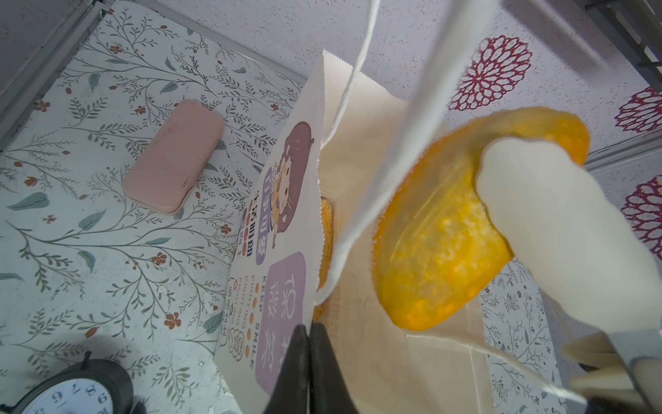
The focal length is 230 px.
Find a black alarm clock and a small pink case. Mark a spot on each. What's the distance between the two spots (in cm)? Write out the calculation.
Black alarm clock: pixel (93, 387), depth: about 22.5 cm
Small pink case: pixel (162, 177), depth: about 31.1 cm
Difference in the image plane: about 20.2 cm
Depth difference = 31.1 - 22.5 = 8.6 cm
Straight-line distance = sqrt(difference in the image plane^2 + depth difference^2) = sqrt(20.2^2 + 8.6^2) = 22.0 cm
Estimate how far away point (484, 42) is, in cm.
43.8
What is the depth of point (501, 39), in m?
0.429
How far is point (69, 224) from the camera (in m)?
0.280
